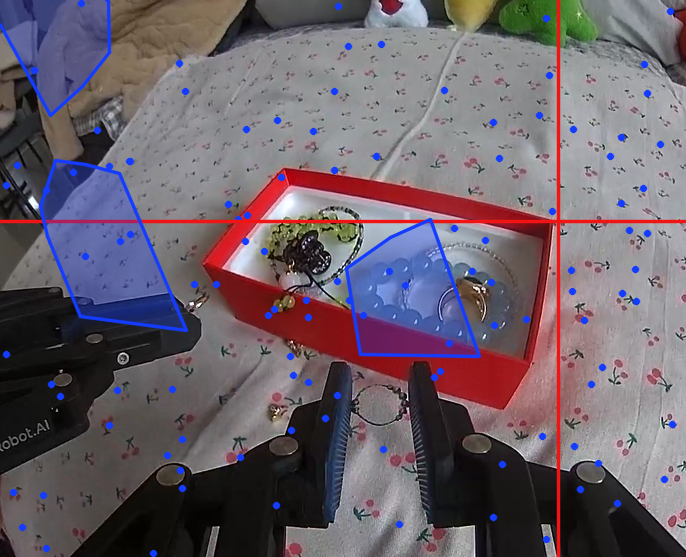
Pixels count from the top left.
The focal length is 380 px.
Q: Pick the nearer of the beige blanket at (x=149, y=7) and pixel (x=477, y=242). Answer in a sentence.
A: Of pixel (x=477, y=242) and the beige blanket at (x=149, y=7), the one nearer the lens is pixel (x=477, y=242).
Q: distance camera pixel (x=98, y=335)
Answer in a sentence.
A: The z-distance from the camera to pixel (x=98, y=335) is 5 inches.
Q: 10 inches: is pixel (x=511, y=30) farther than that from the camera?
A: Yep.
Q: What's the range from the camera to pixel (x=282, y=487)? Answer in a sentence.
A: The estimated depth of pixel (x=282, y=487) from the camera is 3 inches.
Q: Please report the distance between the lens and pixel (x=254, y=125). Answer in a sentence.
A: The distance between the lens and pixel (x=254, y=125) is 16 inches.
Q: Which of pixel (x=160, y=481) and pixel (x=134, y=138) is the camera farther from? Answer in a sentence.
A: Of the two, pixel (x=160, y=481) and pixel (x=134, y=138), the farther is pixel (x=134, y=138).
